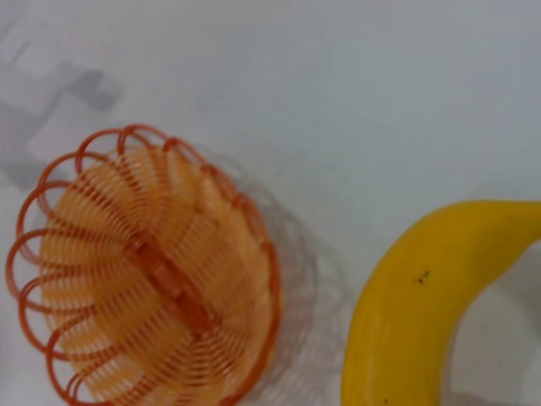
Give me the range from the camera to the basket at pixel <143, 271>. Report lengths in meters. around 0.293 meters
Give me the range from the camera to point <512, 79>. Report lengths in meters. around 0.272 meters
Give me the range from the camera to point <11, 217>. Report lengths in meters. around 0.361 meters
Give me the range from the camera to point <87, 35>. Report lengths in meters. around 0.423 meters
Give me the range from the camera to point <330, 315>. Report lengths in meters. around 0.252 meters
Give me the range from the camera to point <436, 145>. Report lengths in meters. around 0.271 meters
